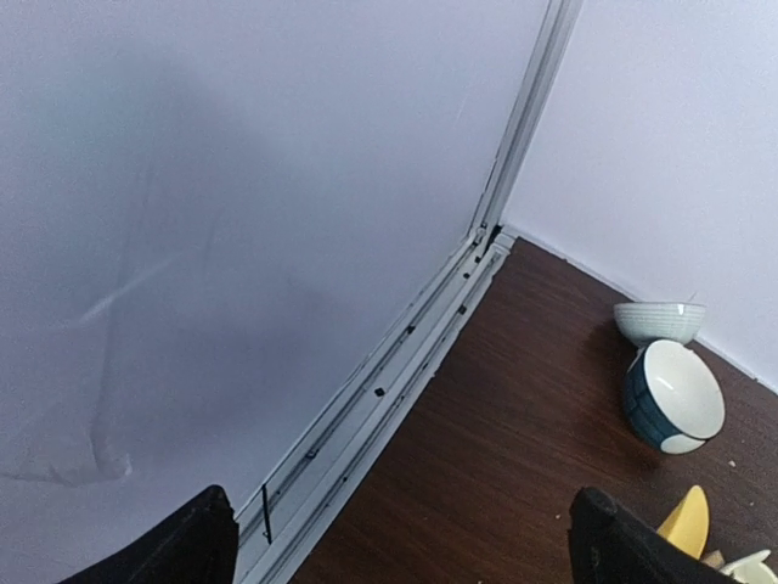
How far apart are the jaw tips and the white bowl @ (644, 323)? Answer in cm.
38.0

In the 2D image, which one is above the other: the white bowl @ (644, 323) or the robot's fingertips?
the white bowl @ (644, 323)

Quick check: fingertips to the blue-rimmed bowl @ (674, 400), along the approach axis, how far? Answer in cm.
22.4

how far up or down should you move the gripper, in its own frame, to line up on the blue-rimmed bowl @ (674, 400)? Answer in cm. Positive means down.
15.3

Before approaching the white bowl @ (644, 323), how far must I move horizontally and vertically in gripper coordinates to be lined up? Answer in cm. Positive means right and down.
25.1, 8.5

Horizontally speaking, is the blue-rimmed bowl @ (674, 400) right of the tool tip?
yep

